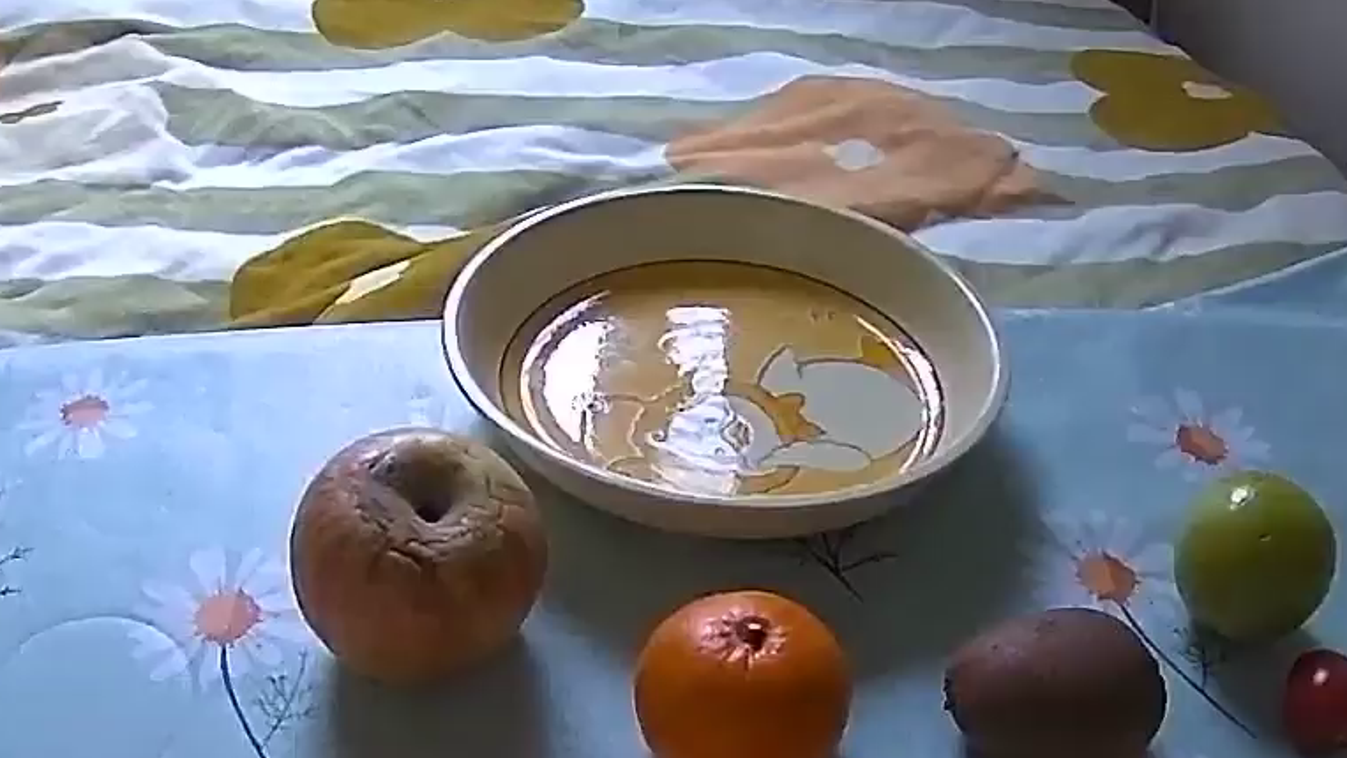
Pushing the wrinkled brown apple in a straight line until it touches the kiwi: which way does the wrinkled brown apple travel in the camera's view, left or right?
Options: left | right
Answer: right
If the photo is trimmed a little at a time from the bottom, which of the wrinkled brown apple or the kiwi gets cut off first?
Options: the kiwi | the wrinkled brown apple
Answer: the kiwi
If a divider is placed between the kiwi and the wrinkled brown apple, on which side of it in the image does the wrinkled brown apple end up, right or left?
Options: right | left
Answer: left
